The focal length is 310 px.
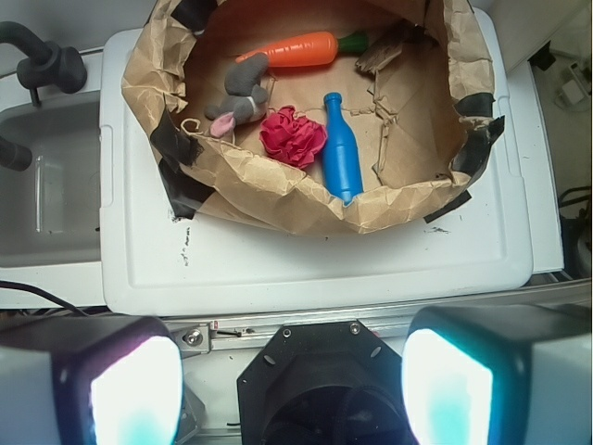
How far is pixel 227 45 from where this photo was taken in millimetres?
326

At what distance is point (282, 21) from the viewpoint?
315 millimetres

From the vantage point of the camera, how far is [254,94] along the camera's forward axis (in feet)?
0.968

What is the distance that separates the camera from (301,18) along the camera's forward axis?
0.313m

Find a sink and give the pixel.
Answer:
(45,186)

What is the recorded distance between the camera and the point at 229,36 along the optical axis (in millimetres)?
324

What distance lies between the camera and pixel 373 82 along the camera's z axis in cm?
31.7

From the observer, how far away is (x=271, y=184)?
0.199 m

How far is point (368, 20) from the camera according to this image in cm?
31.0

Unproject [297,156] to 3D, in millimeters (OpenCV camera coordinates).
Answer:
(15, -65, 283)

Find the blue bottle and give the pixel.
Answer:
[339, 154]
